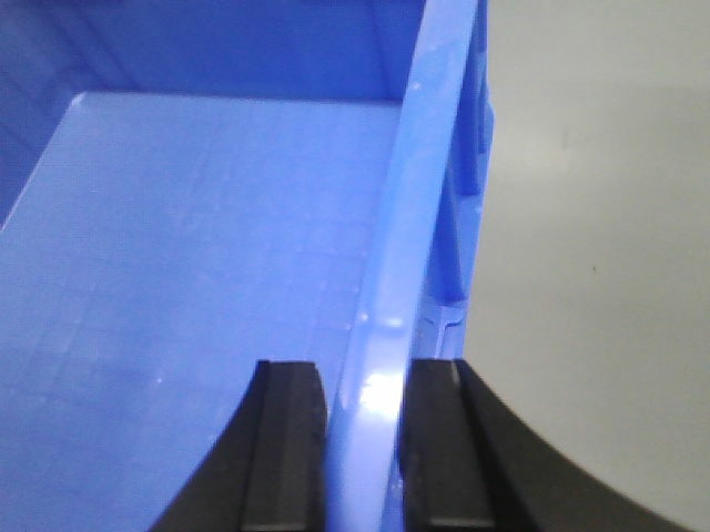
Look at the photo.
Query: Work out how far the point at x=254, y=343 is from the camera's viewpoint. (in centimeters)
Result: 30.5 centimeters.
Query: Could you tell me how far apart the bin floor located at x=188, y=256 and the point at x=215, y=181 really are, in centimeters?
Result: 5.4 centimeters.
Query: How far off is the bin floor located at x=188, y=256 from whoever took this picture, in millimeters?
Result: 338 millimeters.
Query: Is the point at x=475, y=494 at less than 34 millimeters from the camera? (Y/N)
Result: N.
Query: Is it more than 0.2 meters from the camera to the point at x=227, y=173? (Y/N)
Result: Y.
